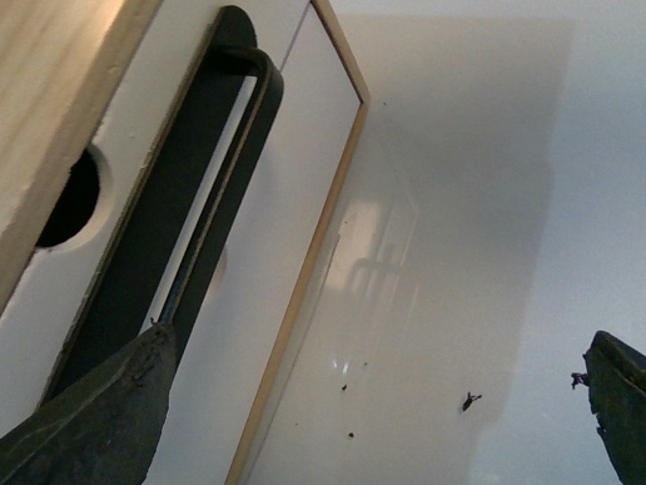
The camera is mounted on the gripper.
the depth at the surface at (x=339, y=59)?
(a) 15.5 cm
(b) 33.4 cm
(b) 33.4 cm

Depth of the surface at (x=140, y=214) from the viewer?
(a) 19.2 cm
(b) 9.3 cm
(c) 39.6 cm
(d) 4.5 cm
(a) 19.2 cm

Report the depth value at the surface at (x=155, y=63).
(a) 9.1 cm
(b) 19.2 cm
(b) 19.2 cm

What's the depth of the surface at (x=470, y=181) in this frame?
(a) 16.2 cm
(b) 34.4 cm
(b) 34.4 cm

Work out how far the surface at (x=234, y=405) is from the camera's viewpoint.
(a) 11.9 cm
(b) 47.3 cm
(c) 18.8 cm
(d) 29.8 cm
(d) 29.8 cm

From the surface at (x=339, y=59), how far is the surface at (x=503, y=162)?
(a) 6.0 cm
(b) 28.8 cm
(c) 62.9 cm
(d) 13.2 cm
(d) 13.2 cm

